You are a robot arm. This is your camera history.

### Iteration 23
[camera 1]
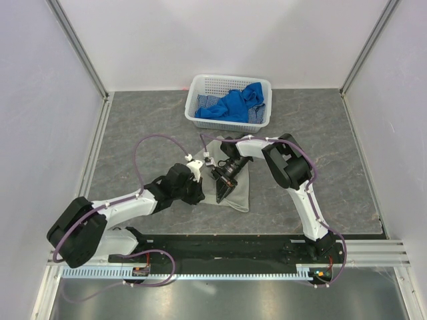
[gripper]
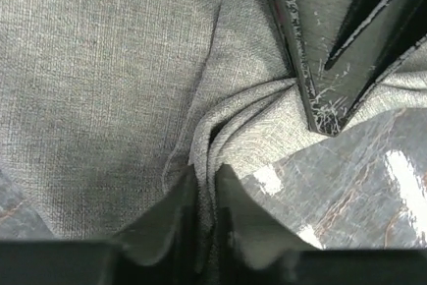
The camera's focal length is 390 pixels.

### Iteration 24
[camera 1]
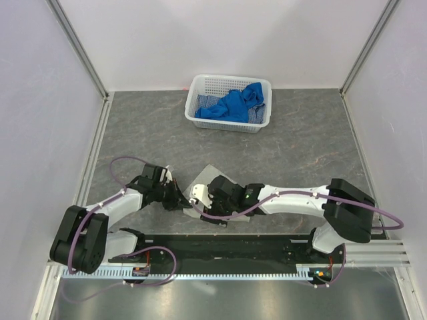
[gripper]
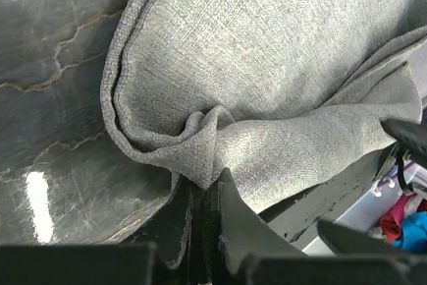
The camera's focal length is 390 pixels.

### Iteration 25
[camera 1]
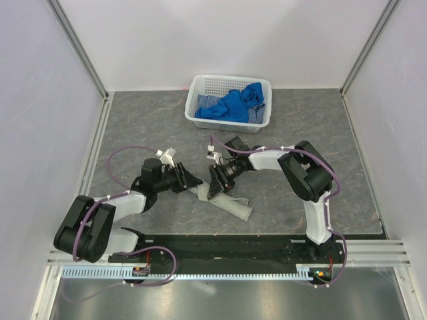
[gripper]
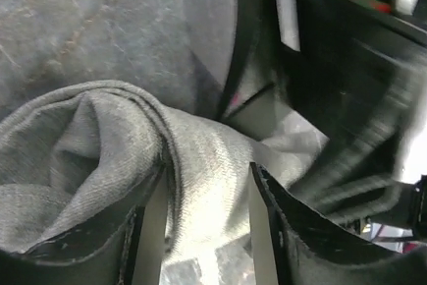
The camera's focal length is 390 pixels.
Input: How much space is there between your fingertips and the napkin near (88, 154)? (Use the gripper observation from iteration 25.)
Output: 1.8 inches in a straight line.
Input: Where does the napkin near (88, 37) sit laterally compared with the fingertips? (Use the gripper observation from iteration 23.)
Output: Something like 1.8 inches left.
